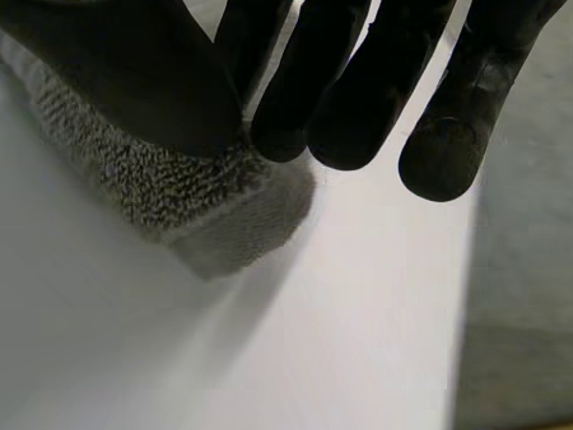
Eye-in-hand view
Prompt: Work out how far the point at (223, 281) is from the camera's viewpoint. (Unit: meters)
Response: The point at (223, 281) sits about 0.190 m away.

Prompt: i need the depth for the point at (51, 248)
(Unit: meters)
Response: Maybe 0.144 m.

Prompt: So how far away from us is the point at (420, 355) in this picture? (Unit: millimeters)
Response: 280 mm, roughly.

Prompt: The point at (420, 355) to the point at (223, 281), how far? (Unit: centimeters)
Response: 14.4 cm or so.

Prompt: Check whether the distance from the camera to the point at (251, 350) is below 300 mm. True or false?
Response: true

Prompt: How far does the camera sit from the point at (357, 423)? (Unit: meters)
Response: Somewhere near 0.224 m.

